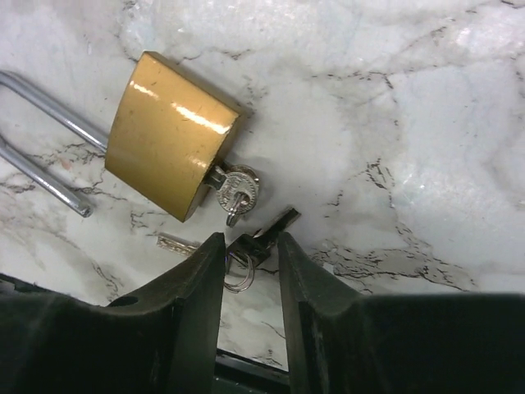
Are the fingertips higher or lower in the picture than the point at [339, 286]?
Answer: Higher
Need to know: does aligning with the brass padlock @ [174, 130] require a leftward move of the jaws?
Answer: Yep
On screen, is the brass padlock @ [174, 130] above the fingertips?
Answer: Yep
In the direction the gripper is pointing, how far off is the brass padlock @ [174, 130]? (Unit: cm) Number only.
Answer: 2.0
